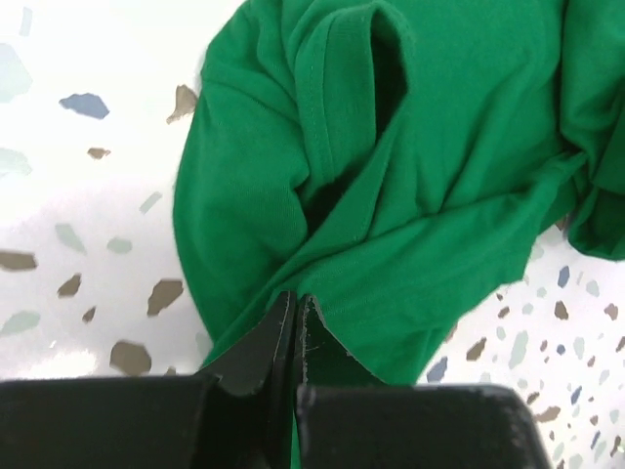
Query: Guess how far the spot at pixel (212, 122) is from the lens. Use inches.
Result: about 5.8 inches
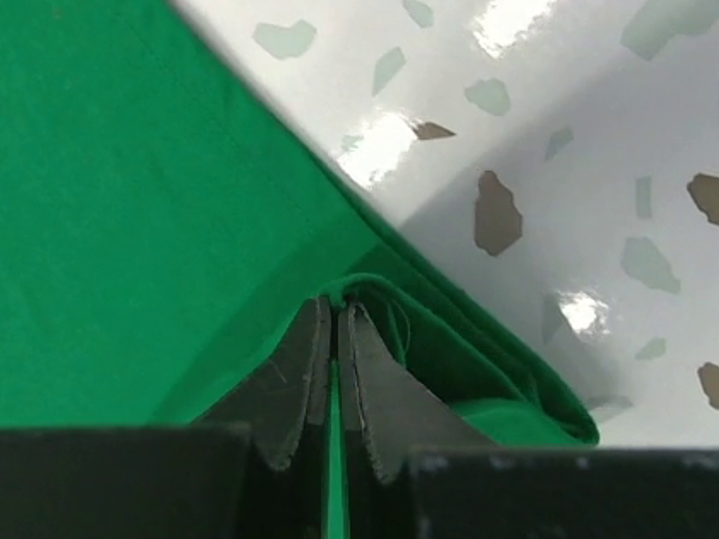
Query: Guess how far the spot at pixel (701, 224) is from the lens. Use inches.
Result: about 6.0 inches
